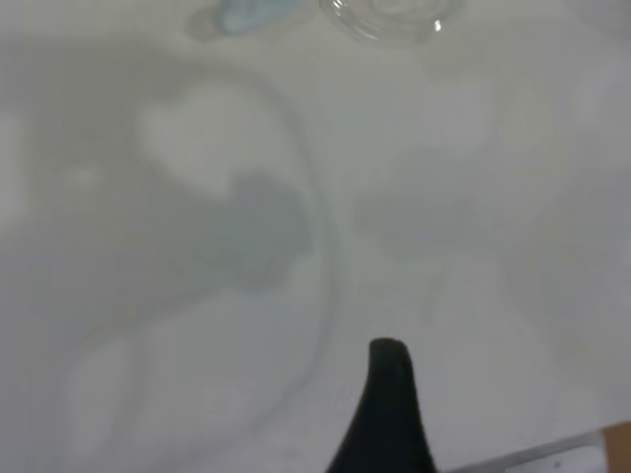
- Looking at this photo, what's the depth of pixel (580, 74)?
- 35.1 centimetres.
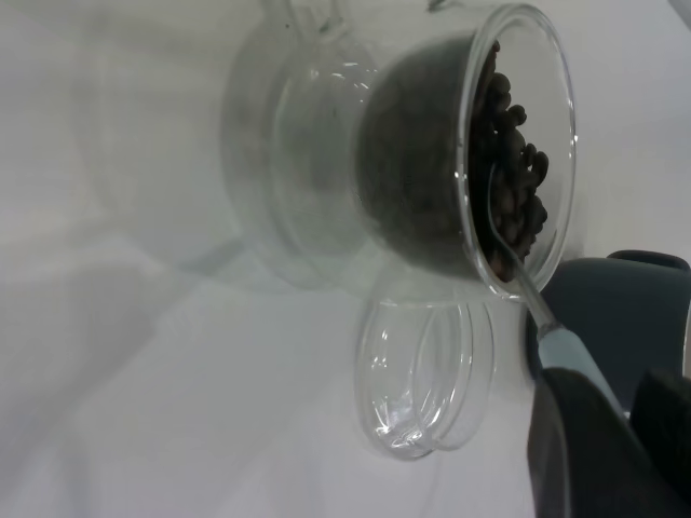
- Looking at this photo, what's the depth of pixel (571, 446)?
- 9.8 centimetres.
